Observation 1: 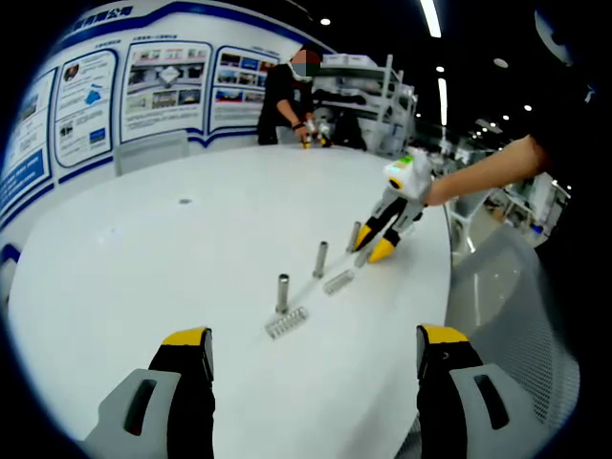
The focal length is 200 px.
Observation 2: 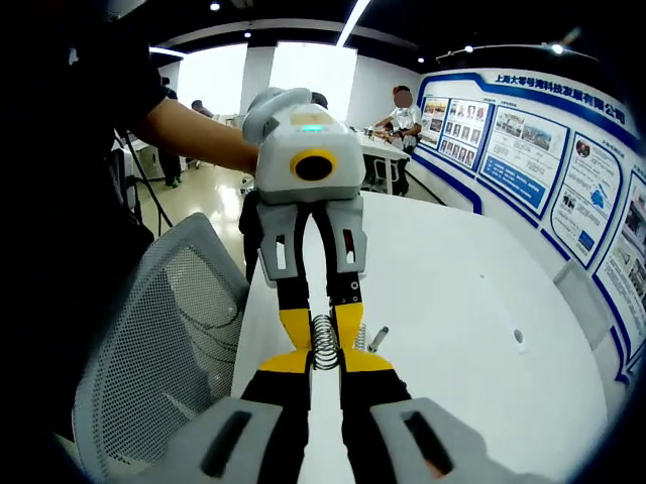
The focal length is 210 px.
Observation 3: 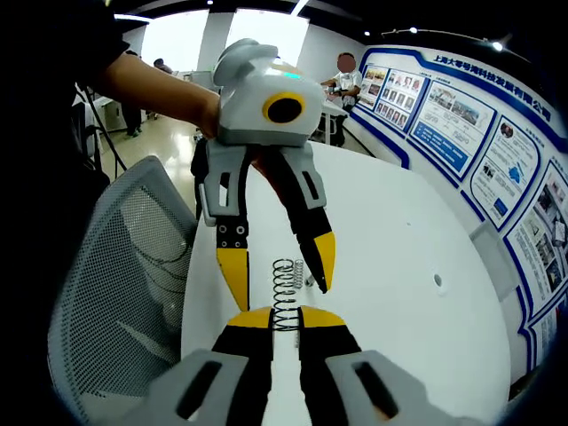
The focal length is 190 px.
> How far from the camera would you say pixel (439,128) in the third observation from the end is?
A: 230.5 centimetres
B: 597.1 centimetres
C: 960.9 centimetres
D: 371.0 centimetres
D
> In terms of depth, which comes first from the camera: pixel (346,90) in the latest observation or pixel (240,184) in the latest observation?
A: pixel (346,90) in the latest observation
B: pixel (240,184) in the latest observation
B
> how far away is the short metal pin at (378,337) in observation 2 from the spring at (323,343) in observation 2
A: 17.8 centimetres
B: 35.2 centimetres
A
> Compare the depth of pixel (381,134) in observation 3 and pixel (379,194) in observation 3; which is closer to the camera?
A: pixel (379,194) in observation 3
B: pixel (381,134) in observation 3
A
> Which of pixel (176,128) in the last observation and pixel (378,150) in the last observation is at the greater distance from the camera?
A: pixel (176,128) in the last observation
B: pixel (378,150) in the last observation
B
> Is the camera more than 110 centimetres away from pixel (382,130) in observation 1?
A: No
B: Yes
B
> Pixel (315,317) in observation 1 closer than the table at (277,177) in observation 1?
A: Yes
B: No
A
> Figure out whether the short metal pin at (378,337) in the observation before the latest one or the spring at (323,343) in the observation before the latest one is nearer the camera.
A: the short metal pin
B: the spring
B
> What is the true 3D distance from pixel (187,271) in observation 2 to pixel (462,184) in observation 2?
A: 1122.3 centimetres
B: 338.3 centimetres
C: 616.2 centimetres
B
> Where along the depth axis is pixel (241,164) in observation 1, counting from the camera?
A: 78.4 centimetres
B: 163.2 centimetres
A
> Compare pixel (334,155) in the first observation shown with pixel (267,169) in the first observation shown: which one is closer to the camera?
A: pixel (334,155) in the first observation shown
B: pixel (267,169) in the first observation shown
B
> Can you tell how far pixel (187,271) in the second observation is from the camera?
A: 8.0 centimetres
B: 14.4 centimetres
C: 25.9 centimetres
C
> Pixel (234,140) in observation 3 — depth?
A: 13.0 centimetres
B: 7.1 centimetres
A
